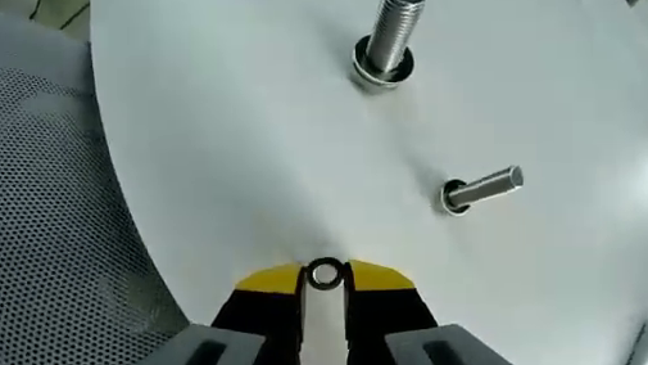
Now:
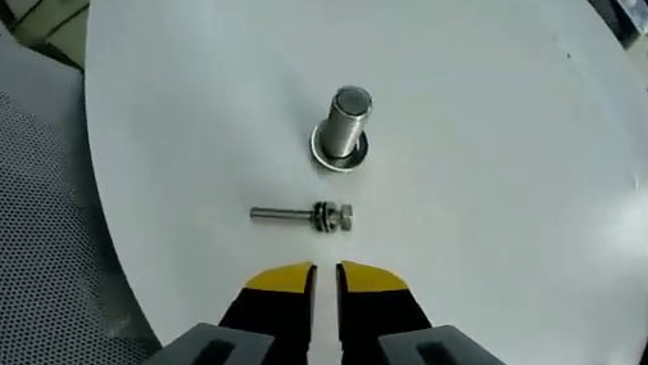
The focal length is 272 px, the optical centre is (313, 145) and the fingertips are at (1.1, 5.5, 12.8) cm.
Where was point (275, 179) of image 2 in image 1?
[315, 104]
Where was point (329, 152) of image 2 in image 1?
[374, 64]
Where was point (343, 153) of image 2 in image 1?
[390, 65]
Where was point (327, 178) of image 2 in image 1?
[373, 98]
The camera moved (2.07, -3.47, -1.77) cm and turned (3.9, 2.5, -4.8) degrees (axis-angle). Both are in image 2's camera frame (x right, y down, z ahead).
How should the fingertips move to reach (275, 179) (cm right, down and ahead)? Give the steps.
In image 1: (315, 104)
Lens distortion: small
With the camera's turn undone = (315, 104) rotated by (-3.9, -2.5, 4.8) degrees = (306, 123)
Parallax in y = 123 - 179 = -56 px
Pixels from centre = 123 - 145 = -22 px
Depth = (focal length · move down - pixels from centre · move ahead) / parallax = (272 · (-3.47) - (-22) · (-1.77)) / (-56) = (-943.84 - 38.94) / (-56) = -982.78 / (-56) = 17.5 cm
Right of the camera = (x - centre x) · depth / focal length = (275 - 313) · 17.5 / 272 = -2.4 cm
Down from the camera = (y - centre y) · depth / focal length = (179 - 145) · 17.5 / 272 = 2.2 cm
From the fingertips = (right, down, depth) - fingertips = (-2.4, 2.2, 17.5) - (1.1, 5.5, 12.8) = (-3.5, -3.3, 4.7) cm
If I closed now, would that point be between the fingertips? no
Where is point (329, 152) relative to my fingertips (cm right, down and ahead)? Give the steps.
In image 1: (374, 64)
Lens distortion: small
With the camera's turn undone = (374, 64) rotated by (-3.9, -2.5, 4.8) degrees = (366, 89)
Parallax in y = 89 - 152 = -63 px
Pixels from centre = 89 - 145 = -56 px
Depth = (focal length · move down - pixels from centre · move ahead) / parallax = (272 · (-3.47) - (-56) · (-1.77)) / (-63) = (-943.84 - 99.12) / (-63) = -1042.96 / (-63) = 16.6 cm
Right of the camera = (x - centre x) · depth / focal length = (329 - 313) · 16.6 / 272 = 1.0 cm
Down from the camera = (y - centre y) · depth / focal length = (152 - 145) · 16.6 / 272 = 0.4 cm
From the fingertips = (right, down, depth) - fingertips = (1.0, 0.4, 16.6) - (1.1, 5.5, 12.8) = (-0.1, -5.1, 3.8) cm
If I closed now, would that point be between the fingertips? no
